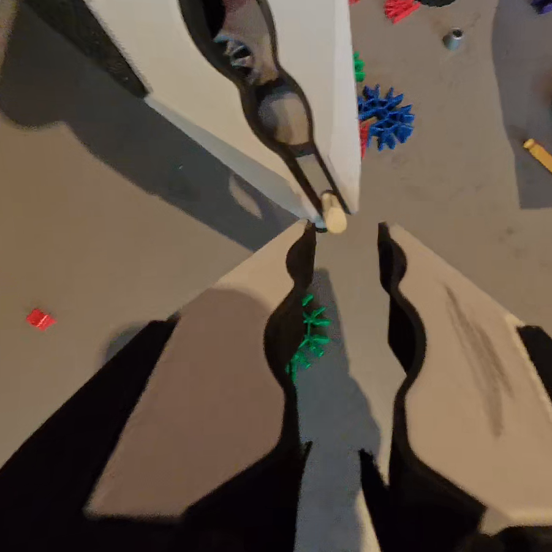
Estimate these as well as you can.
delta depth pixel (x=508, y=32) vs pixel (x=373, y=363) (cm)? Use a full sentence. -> The depth offset of pixel (x=508, y=32) relative to pixel (x=373, y=363) is 7 centimeters.
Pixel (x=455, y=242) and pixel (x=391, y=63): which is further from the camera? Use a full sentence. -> Out of pixel (x=455, y=242) and pixel (x=391, y=63), the one further from the camera is pixel (x=391, y=63).
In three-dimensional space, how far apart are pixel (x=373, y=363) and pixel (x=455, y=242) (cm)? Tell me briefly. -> Going straight from pixel (x=373, y=363) to pixel (x=455, y=242) covers 8 centimeters.
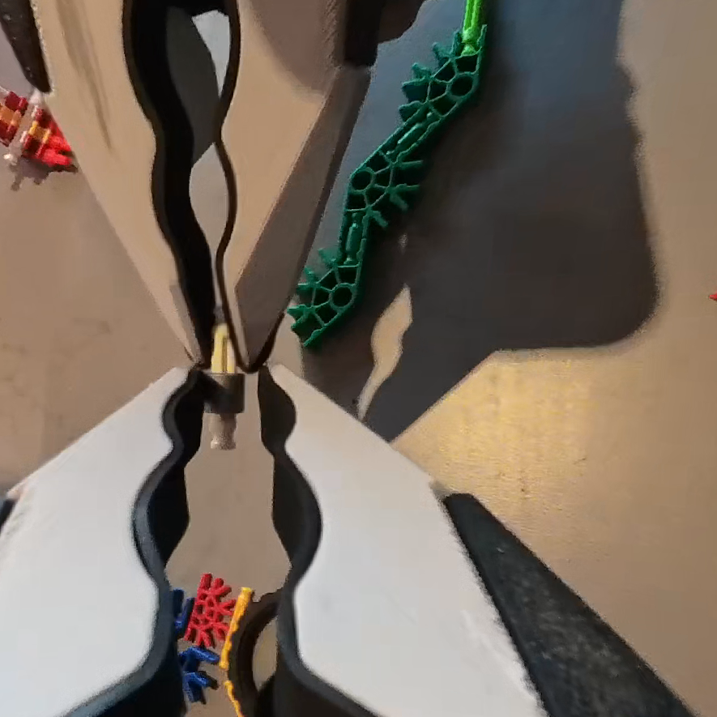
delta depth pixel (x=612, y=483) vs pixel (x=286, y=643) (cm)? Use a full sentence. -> The depth offset of pixel (x=612, y=483) relative to pixel (x=286, y=643) is 11 centimeters.
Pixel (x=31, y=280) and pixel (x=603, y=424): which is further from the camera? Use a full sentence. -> Out of pixel (x=31, y=280) and pixel (x=603, y=424), the one further from the camera is pixel (x=31, y=280).
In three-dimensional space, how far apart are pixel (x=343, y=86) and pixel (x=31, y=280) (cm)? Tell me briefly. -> Going straight from pixel (x=343, y=86) to pixel (x=31, y=280) covers 20 centimeters.
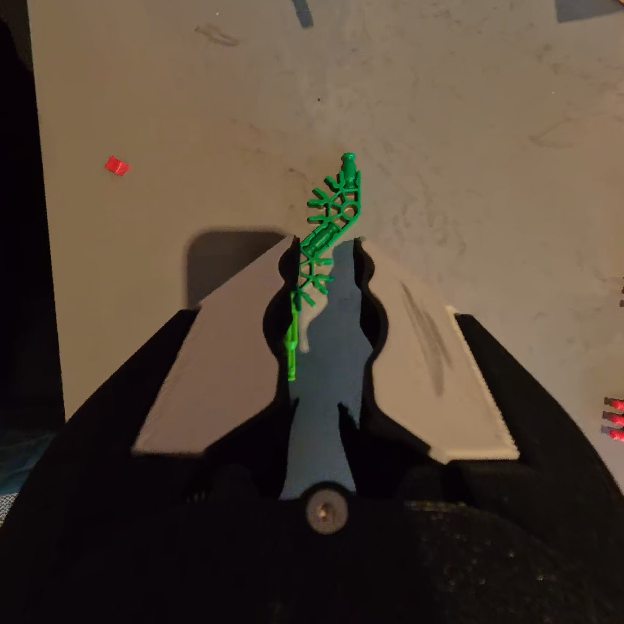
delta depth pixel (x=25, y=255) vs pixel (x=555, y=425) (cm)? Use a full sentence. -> The depth offset of pixel (x=25, y=255) relative to pixel (x=555, y=425) is 16 centimeters.
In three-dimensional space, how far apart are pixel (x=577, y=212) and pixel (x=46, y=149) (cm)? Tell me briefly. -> Going straight from pixel (x=577, y=212) to pixel (x=46, y=149) covers 25 centimeters.
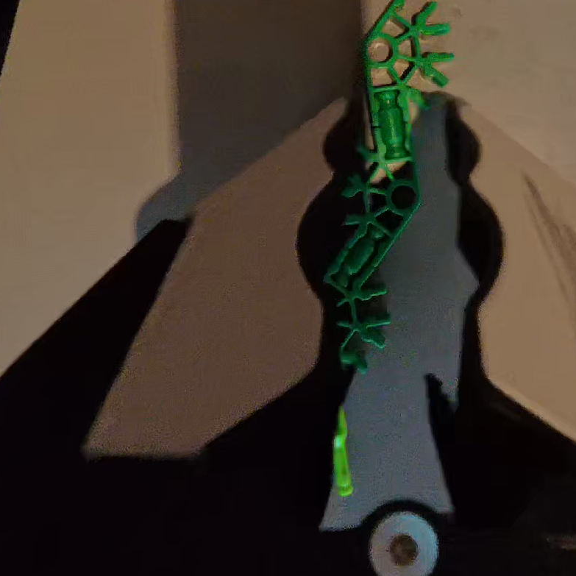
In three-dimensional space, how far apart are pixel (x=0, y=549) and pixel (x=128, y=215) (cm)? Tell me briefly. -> Going straight from pixel (x=0, y=549) to pixel (x=128, y=215) covers 11 centimeters.
